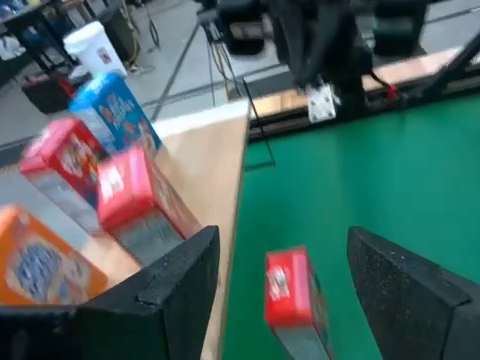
is the orange box located at (10, 265) on the right of the claw? Return a boolean.
false
vertically in the picture, does the orange box located at (10, 265) go down or up to reach the red box located at (64, 154)?
up
Lateral avoidance of the blue box located at (104, 104): which direction should the gripper move?
right
to line up with the red box located at (64, 154), should the gripper go left or right?
left
Would the gripper's fingertips be past the red box located at (64, 154) after a 99 mm push forward? Return a boolean.
false
To be placed on the orange box located at (10, 265), does the blue box located at (104, 104) have to go down or up in the frame?
down
